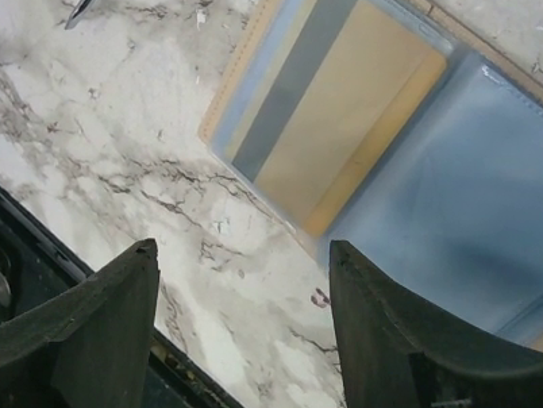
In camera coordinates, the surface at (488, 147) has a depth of 15.5 cm.
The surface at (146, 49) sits 25.8 cm from the camera.
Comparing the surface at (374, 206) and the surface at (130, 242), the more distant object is the surface at (130, 242).
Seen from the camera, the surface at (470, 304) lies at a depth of 17.1 cm.
